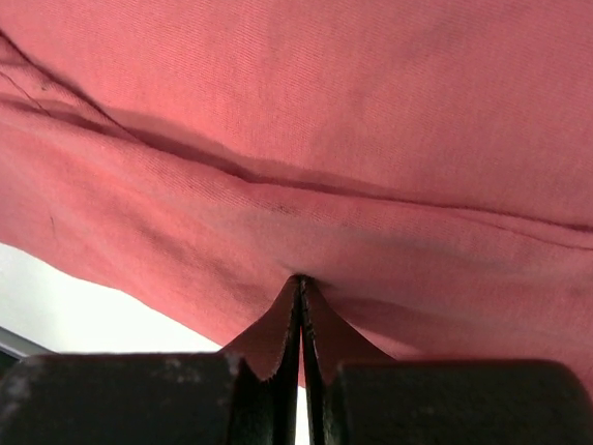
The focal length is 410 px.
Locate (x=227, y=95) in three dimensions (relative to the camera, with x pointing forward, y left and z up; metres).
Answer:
(0.121, 0.020, 0.037)

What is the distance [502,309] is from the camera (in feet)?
0.380

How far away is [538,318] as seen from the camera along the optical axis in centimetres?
11.2

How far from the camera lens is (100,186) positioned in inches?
6.34

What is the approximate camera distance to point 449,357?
0.139 m

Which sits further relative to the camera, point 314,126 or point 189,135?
point 189,135

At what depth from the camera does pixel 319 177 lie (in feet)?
0.400

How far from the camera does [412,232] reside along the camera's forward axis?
112 millimetres

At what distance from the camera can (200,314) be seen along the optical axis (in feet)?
0.563

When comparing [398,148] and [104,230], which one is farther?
[104,230]

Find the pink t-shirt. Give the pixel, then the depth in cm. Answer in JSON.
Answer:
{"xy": [382, 88], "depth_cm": 10.2}

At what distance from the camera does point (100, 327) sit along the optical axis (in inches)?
9.20

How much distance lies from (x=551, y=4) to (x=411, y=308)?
0.091 metres

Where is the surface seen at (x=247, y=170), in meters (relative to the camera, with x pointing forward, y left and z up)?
(0.132, 0.016, 0.017)

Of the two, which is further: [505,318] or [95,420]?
[505,318]

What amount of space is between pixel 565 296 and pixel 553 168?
0.120 feet

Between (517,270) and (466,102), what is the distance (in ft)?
0.154
